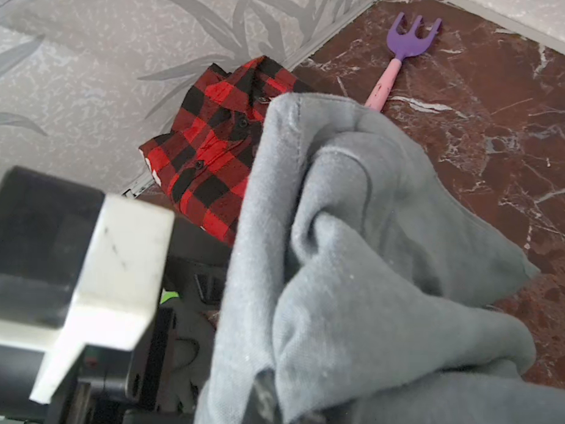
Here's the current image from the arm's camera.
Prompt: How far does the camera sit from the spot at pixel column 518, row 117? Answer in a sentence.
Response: It's roughly 552 millimeters from the lens.

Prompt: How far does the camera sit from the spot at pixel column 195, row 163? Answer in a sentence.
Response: It's roughly 556 millimeters from the lens.

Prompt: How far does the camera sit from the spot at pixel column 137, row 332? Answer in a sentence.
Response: It's roughly 115 millimeters from the lens.

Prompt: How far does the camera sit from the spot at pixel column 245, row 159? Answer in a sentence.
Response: It's roughly 553 millimeters from the lens.

